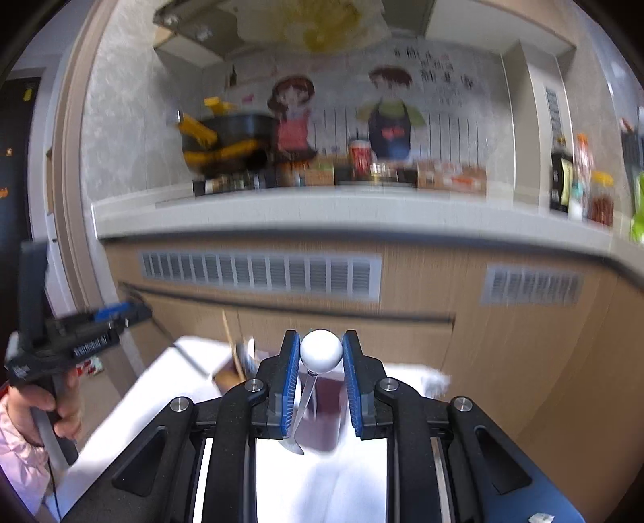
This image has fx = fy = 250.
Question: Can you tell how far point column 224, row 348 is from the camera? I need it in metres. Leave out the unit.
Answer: 0.524

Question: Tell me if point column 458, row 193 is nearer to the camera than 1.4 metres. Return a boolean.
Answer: true

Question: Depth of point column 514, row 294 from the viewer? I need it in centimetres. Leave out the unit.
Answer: 36.0

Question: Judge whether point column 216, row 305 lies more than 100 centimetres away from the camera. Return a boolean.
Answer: false

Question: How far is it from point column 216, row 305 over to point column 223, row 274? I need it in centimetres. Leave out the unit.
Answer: 9.0

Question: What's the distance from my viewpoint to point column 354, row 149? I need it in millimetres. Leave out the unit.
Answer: 773

